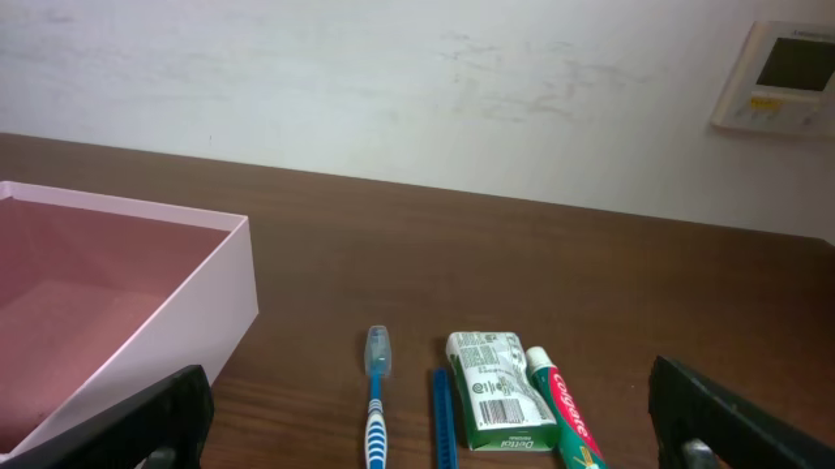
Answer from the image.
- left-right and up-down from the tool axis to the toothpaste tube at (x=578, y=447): right: 0.099m, down: 0.152m
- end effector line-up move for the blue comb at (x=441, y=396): right: 0.018m, down: 0.151m
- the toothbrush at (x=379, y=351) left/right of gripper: left
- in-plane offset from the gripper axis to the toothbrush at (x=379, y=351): left: 0.026m, down: 0.132m
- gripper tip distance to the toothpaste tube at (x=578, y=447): 0.210m
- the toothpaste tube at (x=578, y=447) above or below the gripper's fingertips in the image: below
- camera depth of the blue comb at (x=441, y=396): 0.289m
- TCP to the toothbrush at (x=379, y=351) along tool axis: 0.169m
